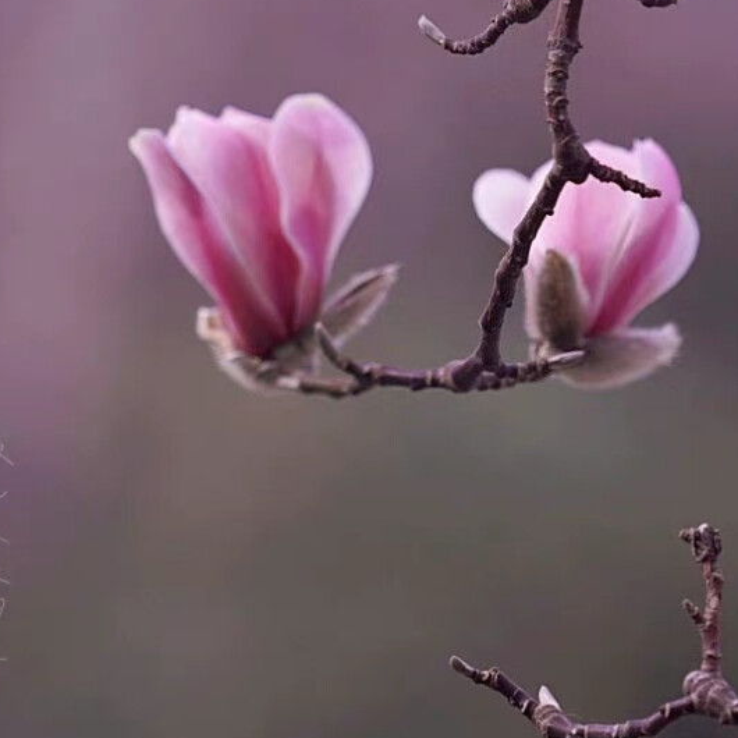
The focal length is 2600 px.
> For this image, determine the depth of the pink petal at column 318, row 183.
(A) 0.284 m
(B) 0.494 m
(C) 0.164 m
(B) 0.494 m
